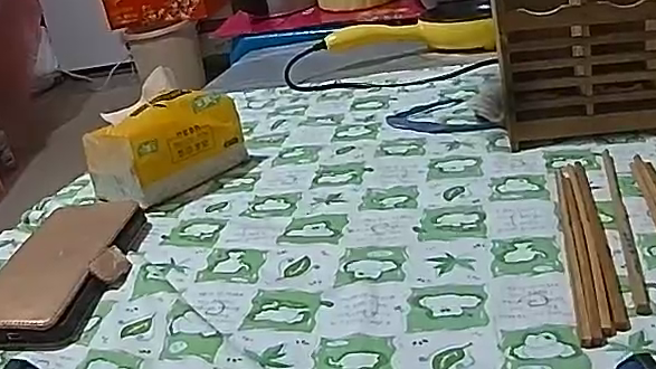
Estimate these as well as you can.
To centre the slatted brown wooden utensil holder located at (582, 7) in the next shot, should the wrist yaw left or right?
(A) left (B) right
(B) right
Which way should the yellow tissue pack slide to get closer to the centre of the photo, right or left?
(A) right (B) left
(A) right
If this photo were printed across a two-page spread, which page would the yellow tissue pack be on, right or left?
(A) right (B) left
(B) left
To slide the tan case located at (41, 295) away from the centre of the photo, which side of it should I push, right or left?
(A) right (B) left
(A) right
